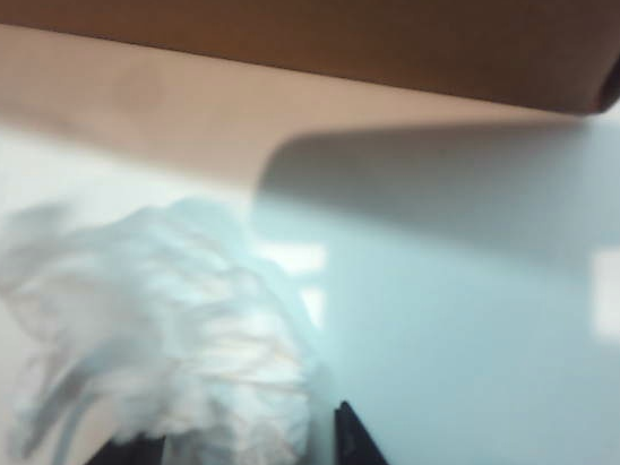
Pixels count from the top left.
How much distance separates the camera from pixel <393, 432>?
A. 6.9 in B. 4.2 in
-> B
Depth estimate for pixel <230, 265>, please.
A. 4.7 in B. 2.2 in C. 1.0 in D. 10.1 in
-> A
Estimate the true distance between pixel <248, 237> and pixel <393, 432>.
A. 2.1 in B. 3.1 in C. 6.9 in D. 4.6 in
-> A
Of pixel <43, 444> and pixel <584, 149>, which sits deeper in the scene?
A. pixel <43, 444> B. pixel <584, 149>
-> A
